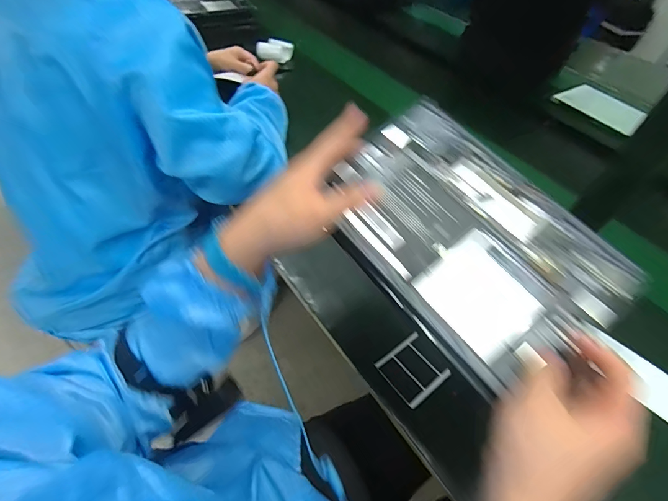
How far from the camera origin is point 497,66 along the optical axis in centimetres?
117.9

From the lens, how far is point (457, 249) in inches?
12.94

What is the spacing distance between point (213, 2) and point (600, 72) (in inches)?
92.60

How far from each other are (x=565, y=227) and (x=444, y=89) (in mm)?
1093

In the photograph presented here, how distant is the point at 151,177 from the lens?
567 mm

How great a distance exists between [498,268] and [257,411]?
428 millimetres

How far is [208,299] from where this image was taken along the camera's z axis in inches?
12.01

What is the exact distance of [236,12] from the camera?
93.0cm

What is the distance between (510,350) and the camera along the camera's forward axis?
0.29 metres

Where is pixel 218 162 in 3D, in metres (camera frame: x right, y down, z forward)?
(-0.157, -0.120, 0.496)

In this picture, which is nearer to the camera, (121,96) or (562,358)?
(562,358)

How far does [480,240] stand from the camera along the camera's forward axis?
327 mm

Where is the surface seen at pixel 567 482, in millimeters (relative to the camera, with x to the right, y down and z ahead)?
(147, 146, 230)

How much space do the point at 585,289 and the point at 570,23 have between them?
1.14m

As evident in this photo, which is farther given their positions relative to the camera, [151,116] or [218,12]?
[218,12]

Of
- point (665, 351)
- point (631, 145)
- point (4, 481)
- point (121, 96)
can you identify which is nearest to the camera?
point (4, 481)

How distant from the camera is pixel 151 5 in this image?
43.5 centimetres

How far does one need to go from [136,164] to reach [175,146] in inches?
4.33

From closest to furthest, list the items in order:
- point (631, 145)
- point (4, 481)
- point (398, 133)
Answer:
point (4, 481) < point (398, 133) < point (631, 145)

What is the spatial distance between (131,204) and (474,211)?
1.746ft

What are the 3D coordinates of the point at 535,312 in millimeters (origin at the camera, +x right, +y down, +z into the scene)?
(167, 51, 302)

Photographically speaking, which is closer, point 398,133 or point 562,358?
point 562,358

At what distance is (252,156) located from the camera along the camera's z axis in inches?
20.46
